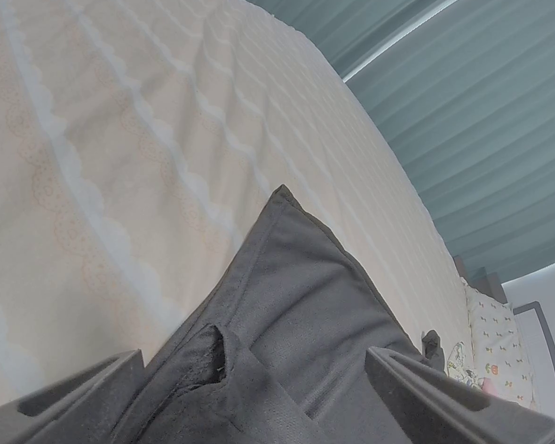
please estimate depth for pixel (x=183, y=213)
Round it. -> about 16 centimetres
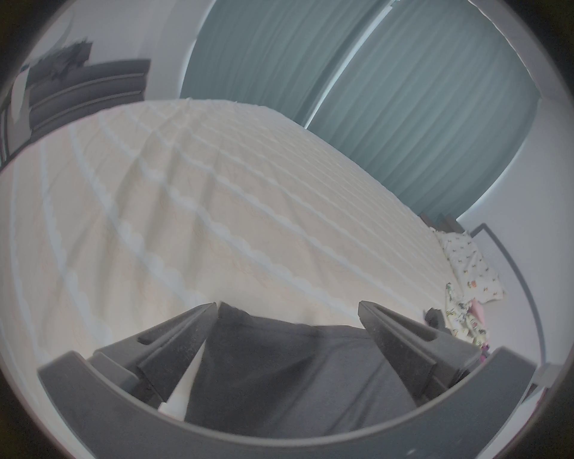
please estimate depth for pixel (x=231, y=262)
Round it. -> about 15 centimetres
